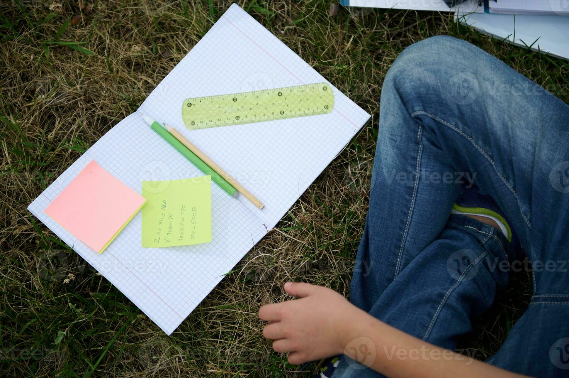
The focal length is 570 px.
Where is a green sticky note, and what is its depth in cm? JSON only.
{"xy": [177, 212], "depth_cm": 62.1}
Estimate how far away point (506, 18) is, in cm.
66.9
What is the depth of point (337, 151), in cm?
64.6
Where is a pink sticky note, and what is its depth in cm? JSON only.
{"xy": [94, 207], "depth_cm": 62.2}
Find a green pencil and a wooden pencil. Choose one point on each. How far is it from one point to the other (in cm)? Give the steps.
Green pencil: pixel (191, 156), depth ≈ 62.9 cm
Wooden pencil: pixel (214, 166), depth ≈ 62.9 cm
Difference in the image plane ≈ 2.8 cm
Depth difference = 62.9 - 62.9 = 0.0 cm
Straight-line distance = √(difference in the image plane² + depth difference²) = √(2.8² + 0.0²) = 2.8 cm
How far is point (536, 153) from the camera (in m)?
0.53
